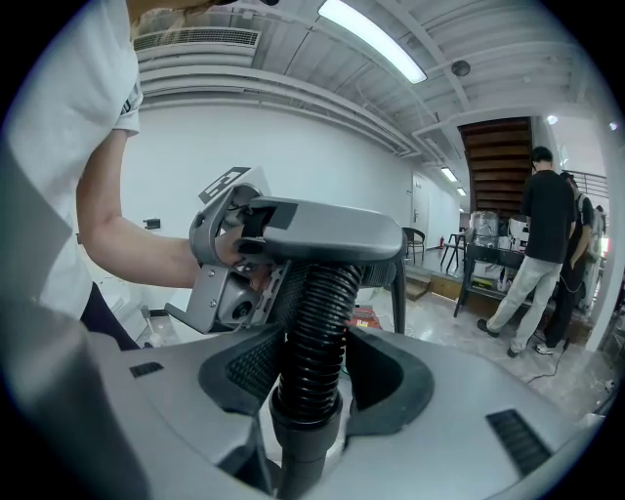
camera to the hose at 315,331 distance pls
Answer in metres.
Roughly 0.08 m
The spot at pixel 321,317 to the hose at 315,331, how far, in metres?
Roughly 0.01 m
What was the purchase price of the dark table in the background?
The photograph cannot show its price.
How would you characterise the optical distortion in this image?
The image has strong fisheye distortion, with curved lines and darkened corners.
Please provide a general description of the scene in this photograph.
The photograph shows an indoor space with white walls, seen through a wide-angle lens, with grey mechanical equipment and a black corrugated tube in the foreground. A person in a white top stands at the left with an arm extended towards the equipment. In the background on the right, people in dark tops stand beside a dark table, near a staircase.
